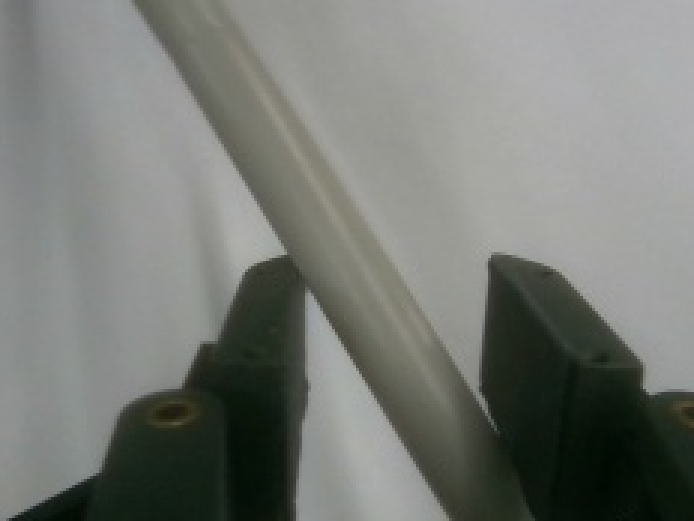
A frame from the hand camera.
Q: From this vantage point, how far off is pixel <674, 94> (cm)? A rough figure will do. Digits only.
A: 23
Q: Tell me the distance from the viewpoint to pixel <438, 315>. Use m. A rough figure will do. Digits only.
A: 0.19
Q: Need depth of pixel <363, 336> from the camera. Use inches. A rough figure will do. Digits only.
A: 4
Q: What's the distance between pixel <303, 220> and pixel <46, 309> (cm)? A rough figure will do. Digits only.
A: 12
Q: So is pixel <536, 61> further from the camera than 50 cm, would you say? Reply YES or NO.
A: NO
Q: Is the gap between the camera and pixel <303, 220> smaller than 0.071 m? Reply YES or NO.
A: NO
